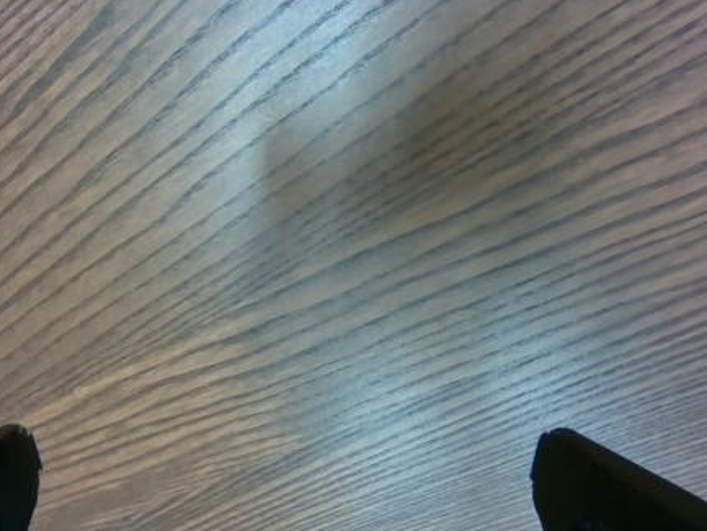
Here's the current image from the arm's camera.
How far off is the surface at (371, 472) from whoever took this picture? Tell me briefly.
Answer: Approximately 24.2 cm.
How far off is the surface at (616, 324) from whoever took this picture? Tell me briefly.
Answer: Approximately 20.9 cm.
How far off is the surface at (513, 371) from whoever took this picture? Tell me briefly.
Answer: Approximately 21.8 cm.
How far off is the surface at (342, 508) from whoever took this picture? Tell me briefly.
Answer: Approximately 25.1 cm.
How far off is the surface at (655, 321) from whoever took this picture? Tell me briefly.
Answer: Approximately 20.8 cm.
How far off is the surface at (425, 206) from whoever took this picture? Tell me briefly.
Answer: Approximately 19.6 cm.
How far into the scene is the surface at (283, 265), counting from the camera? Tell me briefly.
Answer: Roughly 20.7 cm.
